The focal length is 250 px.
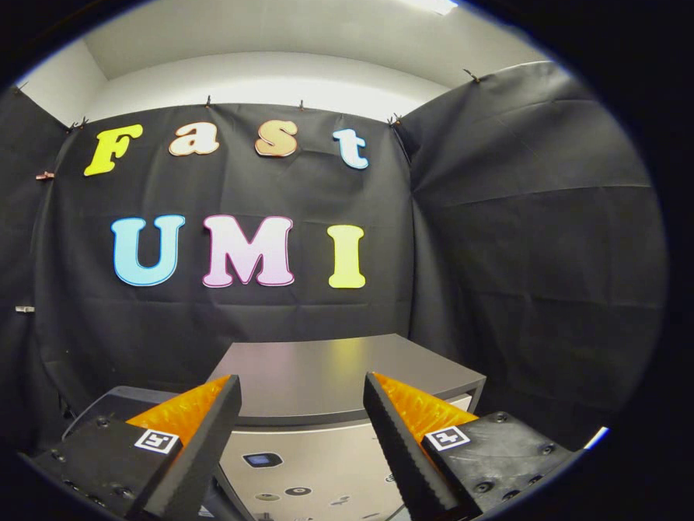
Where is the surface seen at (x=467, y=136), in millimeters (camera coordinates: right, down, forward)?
(524, -590, 853)

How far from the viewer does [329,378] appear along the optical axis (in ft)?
1.13

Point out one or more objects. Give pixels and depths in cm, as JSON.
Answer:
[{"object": "washing machine", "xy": [335, 424], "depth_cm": 25.3}]

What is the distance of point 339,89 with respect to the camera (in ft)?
4.14

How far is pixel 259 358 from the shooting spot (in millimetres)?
404

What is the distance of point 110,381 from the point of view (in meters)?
0.56

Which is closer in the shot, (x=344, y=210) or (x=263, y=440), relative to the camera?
(x=263, y=440)

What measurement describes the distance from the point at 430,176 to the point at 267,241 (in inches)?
30.77

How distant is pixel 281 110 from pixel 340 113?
33.0 cm

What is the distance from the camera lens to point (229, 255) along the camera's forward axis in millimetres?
876

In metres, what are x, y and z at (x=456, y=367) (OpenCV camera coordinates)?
(0.193, 0.198, 0.366)

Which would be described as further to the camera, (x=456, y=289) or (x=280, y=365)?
(x=456, y=289)

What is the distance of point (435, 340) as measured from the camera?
3.156 ft

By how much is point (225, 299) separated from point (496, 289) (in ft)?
3.21

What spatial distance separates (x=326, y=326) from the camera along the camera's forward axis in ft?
3.21

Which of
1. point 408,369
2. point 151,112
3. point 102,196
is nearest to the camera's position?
point 408,369

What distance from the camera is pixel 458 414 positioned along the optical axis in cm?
8.9

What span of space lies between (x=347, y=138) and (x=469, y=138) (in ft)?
2.00
